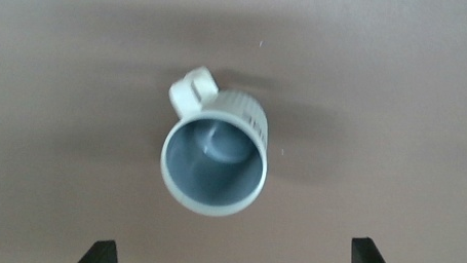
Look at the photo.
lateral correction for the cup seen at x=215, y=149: Left 3.4 cm
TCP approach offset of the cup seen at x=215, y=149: 23.4 cm
